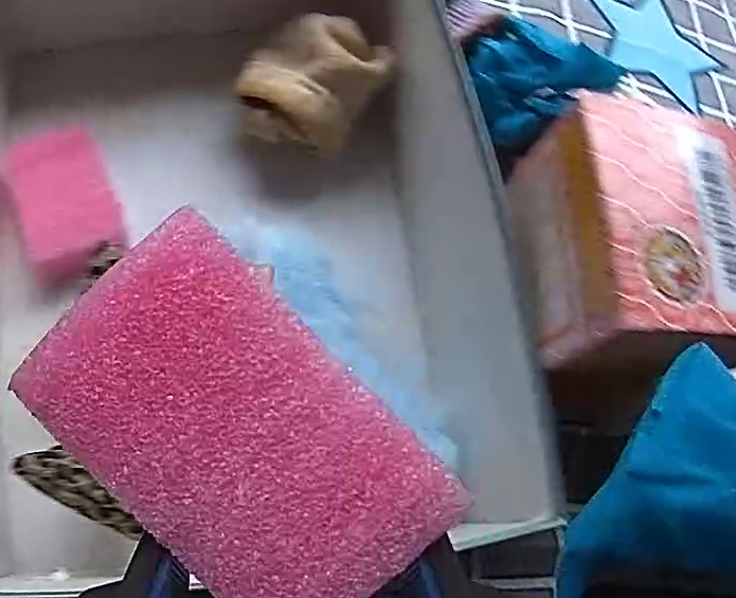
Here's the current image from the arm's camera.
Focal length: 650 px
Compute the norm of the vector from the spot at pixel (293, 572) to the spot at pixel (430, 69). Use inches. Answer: 8.9
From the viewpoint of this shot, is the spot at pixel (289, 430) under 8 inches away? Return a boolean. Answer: true
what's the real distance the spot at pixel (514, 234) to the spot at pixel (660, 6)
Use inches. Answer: 14.0
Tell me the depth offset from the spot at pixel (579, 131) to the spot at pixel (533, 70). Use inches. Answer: 4.9
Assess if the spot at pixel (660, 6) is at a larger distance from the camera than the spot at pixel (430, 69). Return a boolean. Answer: true
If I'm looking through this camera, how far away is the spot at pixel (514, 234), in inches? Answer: 8.8
